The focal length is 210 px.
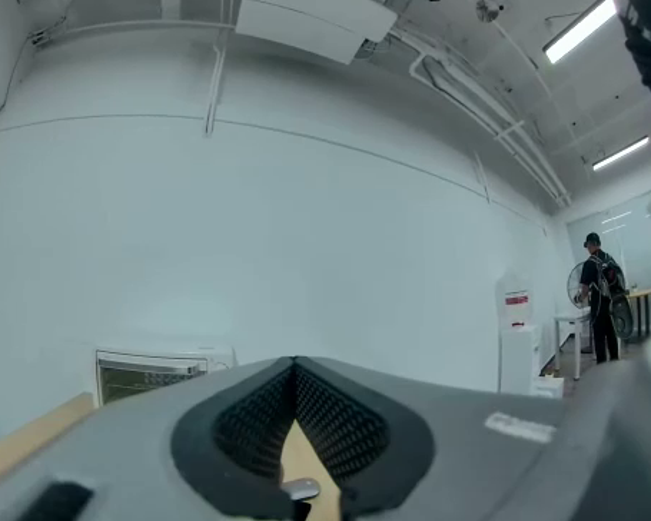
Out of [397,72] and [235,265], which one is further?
[397,72]

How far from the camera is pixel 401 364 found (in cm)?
108.9

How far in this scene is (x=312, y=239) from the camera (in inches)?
39.78

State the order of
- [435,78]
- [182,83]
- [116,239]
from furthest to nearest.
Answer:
1. [435,78]
2. [182,83]
3. [116,239]

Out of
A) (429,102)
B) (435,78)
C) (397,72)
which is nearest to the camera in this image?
(435,78)

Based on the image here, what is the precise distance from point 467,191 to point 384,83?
1.250 m

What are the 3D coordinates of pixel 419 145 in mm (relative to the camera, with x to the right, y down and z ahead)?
(802, -931, 1627)

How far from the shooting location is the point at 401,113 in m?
1.655

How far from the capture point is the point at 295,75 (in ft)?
4.144

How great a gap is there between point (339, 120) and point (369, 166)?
0.385m

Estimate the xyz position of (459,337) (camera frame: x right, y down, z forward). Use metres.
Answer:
(0.913, 0.508, 1.342)

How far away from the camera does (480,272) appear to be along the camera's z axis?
1597 millimetres

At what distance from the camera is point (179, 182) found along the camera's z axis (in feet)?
2.583

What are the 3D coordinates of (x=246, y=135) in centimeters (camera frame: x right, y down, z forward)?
(-39.4, -66.4, 98.0)

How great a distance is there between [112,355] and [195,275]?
0.430 metres

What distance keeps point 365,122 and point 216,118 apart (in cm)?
101.8

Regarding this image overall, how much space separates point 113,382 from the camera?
1.225ft

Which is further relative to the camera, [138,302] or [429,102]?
[429,102]

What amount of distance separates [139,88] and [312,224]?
131.7 centimetres

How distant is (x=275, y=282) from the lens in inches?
35.11

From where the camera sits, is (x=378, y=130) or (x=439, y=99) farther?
(x=439, y=99)

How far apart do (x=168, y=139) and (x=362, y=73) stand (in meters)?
1.792

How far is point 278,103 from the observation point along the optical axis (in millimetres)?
1128
